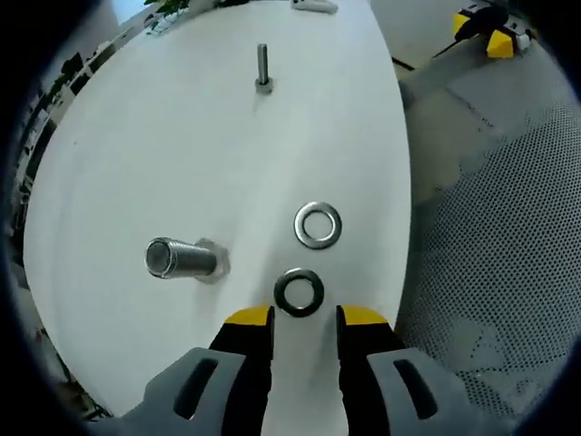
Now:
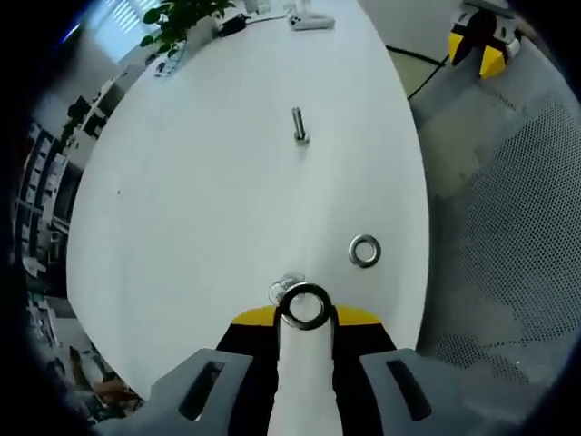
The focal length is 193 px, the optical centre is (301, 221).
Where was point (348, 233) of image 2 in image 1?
[298, 200]
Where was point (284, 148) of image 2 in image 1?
[242, 95]
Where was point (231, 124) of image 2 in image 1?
[195, 73]
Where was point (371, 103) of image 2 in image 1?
[356, 71]
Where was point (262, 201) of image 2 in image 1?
[198, 147]
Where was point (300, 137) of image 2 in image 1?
[263, 82]
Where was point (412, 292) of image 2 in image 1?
[382, 295]
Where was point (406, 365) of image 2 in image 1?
on the gripper
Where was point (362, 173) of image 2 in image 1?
[330, 130]
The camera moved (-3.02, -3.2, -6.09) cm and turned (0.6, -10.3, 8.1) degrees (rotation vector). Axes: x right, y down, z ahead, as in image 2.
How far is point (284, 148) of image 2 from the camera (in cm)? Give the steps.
In image 1: (242, 95)
Lens distortion: too large to triangulate
Depth: about 24.8 cm
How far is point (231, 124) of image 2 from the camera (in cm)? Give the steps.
In image 1: (195, 73)
Lens distortion: too large to triangulate
Depth: about 27.5 cm
